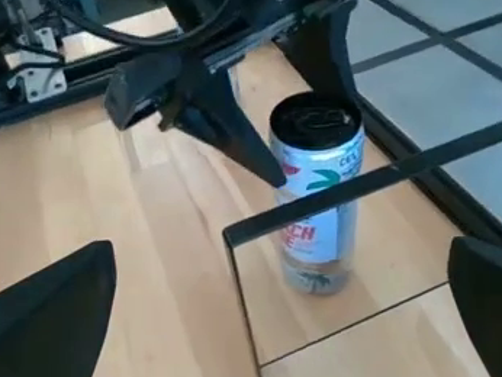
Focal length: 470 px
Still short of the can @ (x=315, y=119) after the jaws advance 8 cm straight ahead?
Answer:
yes
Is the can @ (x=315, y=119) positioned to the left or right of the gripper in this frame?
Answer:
right
